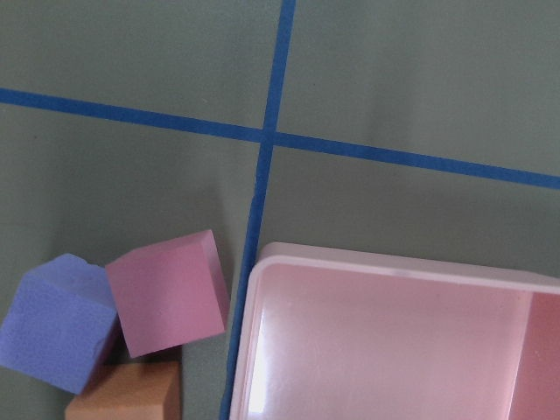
depth at the surface at (271, 129): 304 mm.
estimated 3D distance, the surface at (45, 63) to the surface at (271, 129): 168 mm.
the surface at (350, 252) z-depth: 299 mm.
the surface at (45, 63) z distance from camera: 287 mm.
est. distance the surface at (442, 160) to the surface at (437, 91): 53 mm.
